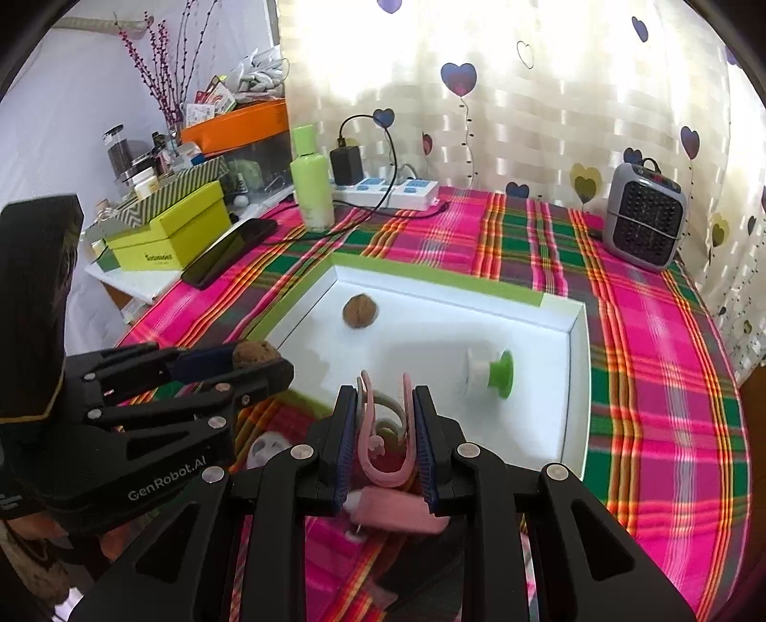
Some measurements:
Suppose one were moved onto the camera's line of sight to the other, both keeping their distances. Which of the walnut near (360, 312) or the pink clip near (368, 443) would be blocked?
the walnut
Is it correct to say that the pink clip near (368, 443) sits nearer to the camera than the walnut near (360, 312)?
yes
